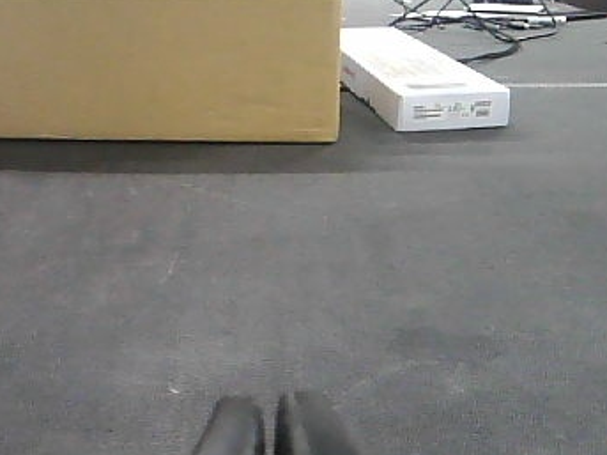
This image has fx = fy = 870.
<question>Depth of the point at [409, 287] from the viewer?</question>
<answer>approx. 61.1 centimetres</answer>
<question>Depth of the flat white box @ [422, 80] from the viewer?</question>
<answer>approx. 109.5 centimetres</answer>
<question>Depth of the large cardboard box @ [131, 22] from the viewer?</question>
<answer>approx. 91.9 centimetres</answer>
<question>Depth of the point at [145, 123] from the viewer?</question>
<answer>approx. 96.7 centimetres</answer>
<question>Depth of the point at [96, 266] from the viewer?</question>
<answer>approx. 64.2 centimetres</answer>
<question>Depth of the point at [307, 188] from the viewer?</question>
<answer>approx. 82.7 centimetres</answer>
